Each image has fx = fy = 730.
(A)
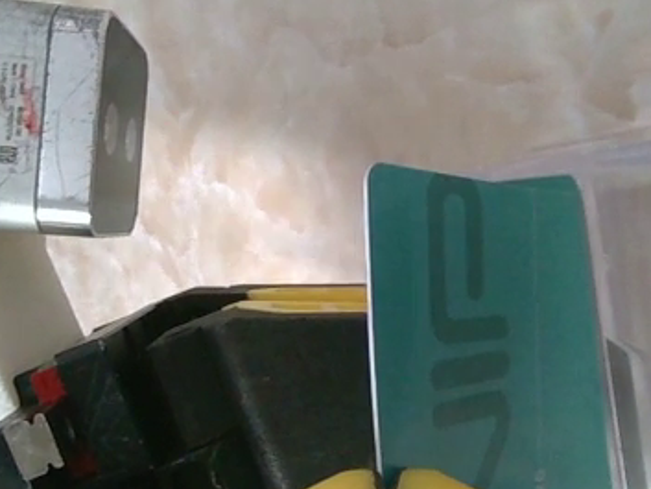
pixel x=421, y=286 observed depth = 10 centimeters.
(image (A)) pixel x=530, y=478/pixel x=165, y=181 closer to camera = Pixel x=530, y=478.
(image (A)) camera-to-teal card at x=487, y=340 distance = 10 centimeters.
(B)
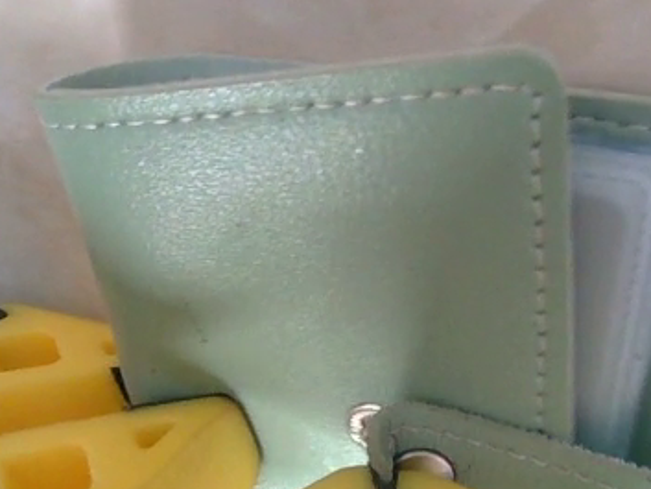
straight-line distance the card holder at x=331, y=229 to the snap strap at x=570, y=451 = 4 centimeters.
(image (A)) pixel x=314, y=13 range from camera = 25 centimeters.
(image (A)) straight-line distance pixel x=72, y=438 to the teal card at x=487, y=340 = 7 centimeters.
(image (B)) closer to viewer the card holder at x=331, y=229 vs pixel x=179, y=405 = The card holder at x=331, y=229.
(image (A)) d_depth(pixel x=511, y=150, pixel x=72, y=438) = 6 centimeters.
